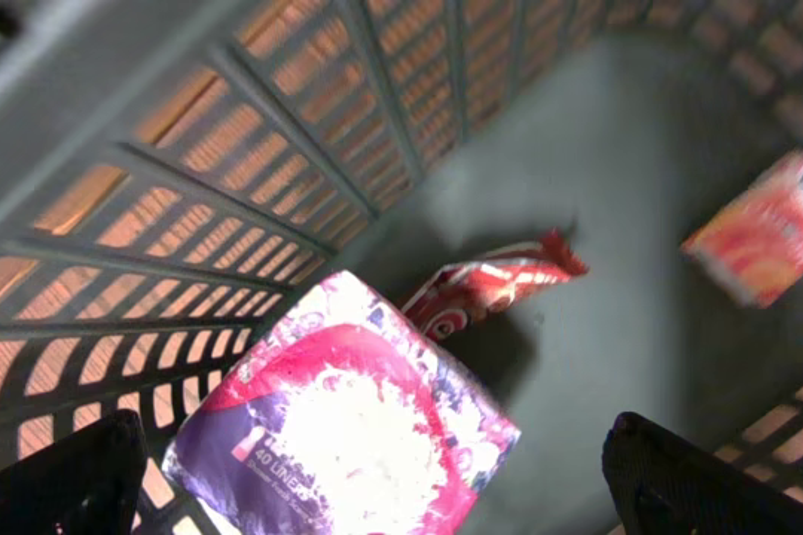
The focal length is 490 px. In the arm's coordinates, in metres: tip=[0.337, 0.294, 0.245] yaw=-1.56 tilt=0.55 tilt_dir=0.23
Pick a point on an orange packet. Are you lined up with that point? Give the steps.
Orange packet: at (772, 235)
Going straight down, the gripper lands at: (407, 365)
Error right in the image ≈ 0.195 m
Error up in the image ≈ 0.067 m
Image right, in the arm's axes = (cos(yaw), sin(yaw)) = (cos(-1.56), sin(-1.56)) = (0.011, -1.000)
Image up, in the arm's axes = (-sin(yaw), cos(yaw)) = (1.000, 0.011)
Move = error right × image right + error up × image up = 0.195 × (0.011, -1.000) + 0.067 × (1.000, 0.011) = (0.069, -0.194) m
Target = tip + move = (0.337, 0.294) + (0.069, -0.194) = (0.406, 0.100) m
Distance to move = √(0.069² + (-0.194)²) = 0.206 m
Lined up (within 0.02 m)? 0.206 ≥ 0.02, so no
